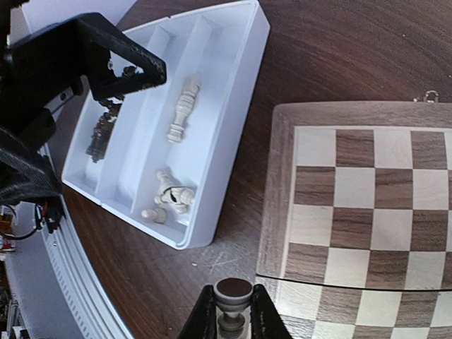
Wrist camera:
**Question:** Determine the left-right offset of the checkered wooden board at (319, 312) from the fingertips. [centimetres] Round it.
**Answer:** right 6 centimetres

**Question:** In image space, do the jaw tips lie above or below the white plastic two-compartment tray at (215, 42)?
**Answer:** below

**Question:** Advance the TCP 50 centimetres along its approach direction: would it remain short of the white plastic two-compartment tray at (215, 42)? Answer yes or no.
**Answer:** no

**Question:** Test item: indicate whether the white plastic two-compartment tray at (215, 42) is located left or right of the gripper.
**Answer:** left

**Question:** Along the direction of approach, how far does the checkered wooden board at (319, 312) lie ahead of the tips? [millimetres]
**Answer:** 29 millimetres

